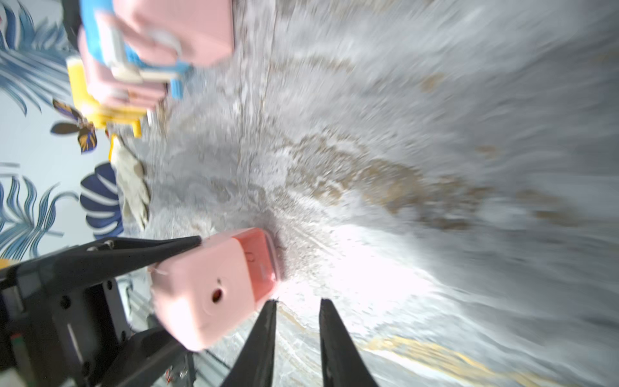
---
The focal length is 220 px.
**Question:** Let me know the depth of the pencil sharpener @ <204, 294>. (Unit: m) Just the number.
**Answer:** 0.139

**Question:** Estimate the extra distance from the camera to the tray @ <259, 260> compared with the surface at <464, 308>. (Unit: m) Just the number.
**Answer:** 0.070

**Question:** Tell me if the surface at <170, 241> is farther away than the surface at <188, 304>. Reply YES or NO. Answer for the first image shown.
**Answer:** YES

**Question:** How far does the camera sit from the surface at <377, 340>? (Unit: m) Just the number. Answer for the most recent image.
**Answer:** 0.139

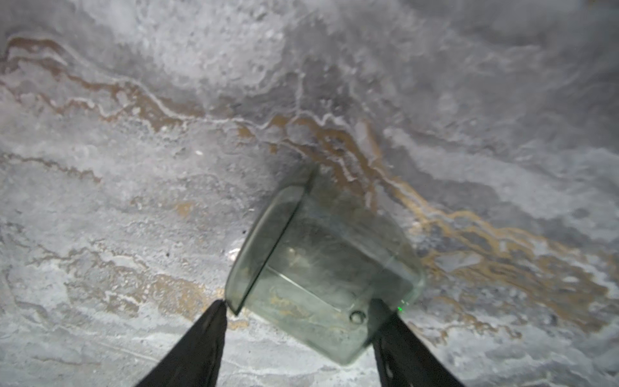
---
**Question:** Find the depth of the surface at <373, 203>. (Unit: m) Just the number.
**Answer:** 0.087

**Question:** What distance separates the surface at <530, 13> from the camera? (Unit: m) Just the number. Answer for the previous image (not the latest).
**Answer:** 0.084

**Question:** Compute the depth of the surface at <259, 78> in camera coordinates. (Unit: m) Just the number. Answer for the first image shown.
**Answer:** 0.184

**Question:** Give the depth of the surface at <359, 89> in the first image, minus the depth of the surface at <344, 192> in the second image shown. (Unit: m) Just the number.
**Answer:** 0.042

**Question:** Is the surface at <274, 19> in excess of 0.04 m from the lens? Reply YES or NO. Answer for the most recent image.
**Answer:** YES

